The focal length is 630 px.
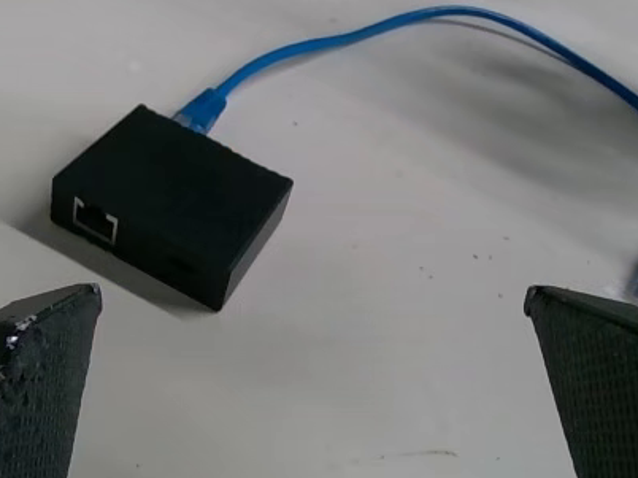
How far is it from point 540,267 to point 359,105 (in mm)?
89

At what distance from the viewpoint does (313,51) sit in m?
0.261

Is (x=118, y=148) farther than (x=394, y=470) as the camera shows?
Yes

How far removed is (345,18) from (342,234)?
0.137 m

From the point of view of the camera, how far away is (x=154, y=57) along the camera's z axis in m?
0.223

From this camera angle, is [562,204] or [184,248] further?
[562,204]

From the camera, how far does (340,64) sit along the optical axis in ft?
0.856

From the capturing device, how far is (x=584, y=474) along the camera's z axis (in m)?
0.087

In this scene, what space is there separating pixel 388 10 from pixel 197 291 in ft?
0.671

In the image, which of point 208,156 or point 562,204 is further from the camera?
point 562,204

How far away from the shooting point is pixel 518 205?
235 mm

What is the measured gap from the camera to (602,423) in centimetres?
8.4

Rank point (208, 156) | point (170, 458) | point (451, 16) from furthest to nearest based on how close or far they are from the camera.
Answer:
1. point (451, 16)
2. point (208, 156)
3. point (170, 458)

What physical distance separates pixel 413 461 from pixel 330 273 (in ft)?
0.190

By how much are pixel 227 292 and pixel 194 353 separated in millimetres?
20

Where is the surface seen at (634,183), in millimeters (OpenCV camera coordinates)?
(131, -23, 274)

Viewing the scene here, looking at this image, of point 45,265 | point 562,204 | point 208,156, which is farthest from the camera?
point 562,204

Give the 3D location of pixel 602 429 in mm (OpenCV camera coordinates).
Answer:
(37, 25, 84)

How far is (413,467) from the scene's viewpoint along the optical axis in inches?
5.73

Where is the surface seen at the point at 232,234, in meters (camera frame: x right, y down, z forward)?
(-0.023, -0.001, 0.165)

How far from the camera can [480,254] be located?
0.208 meters

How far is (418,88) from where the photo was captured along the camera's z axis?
26.8 cm

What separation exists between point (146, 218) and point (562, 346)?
0.105 m
